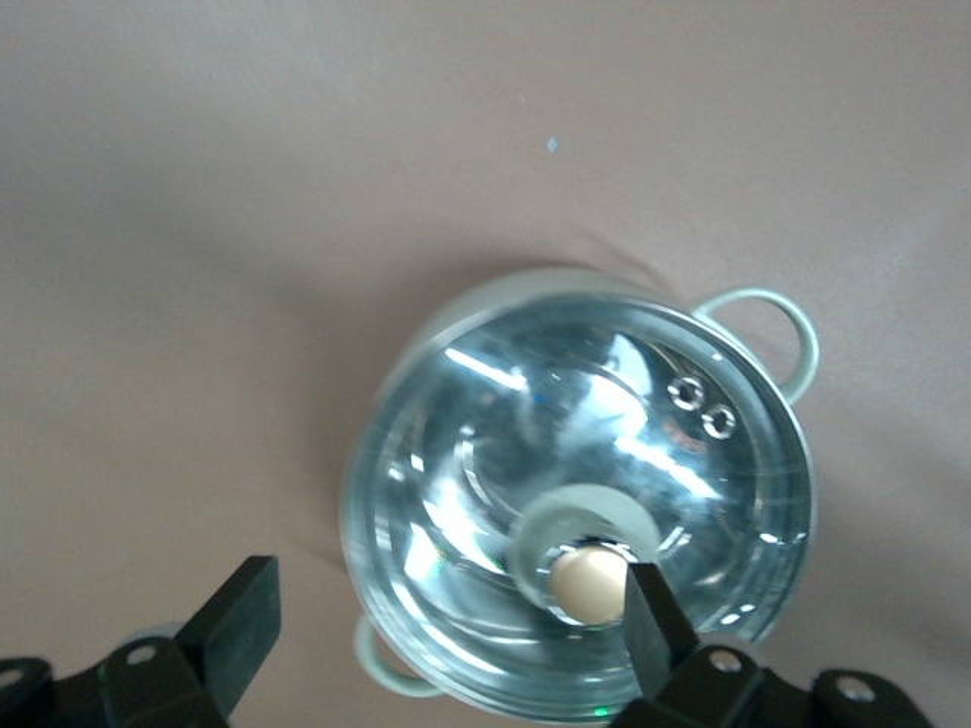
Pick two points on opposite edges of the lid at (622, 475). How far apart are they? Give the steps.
True size ≈ 23.6 cm
Opposite edges: (367, 608), (777, 395)
Size in pixels = √((777 − 367)² + (608 − 395)²) = 462 px
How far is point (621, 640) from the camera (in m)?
0.318
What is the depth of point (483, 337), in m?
0.285
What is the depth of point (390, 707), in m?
0.482
